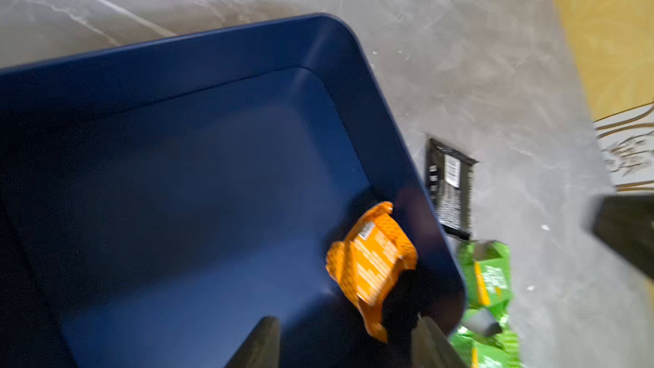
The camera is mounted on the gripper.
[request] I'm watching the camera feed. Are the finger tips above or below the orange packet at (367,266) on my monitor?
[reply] In the frame, the finger tips are below the orange packet at (367,266).
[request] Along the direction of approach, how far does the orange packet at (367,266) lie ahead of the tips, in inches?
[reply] 3 inches more.
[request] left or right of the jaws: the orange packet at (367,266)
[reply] Easy: right.
